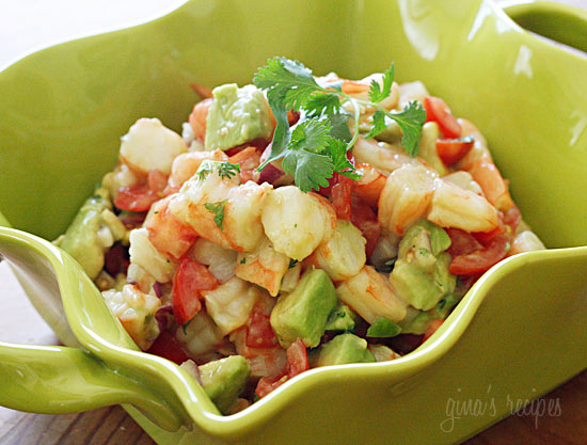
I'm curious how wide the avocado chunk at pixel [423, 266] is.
1.6 centimeters
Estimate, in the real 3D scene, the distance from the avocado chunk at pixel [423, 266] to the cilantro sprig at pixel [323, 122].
5.4 centimeters
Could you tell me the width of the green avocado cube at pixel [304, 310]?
1.5 centimeters
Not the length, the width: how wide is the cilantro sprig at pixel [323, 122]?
4.7 centimeters
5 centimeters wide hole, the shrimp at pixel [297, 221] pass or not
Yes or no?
yes
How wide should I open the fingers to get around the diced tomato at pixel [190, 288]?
1.3 centimeters
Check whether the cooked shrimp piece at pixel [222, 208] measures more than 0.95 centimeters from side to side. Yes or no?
yes
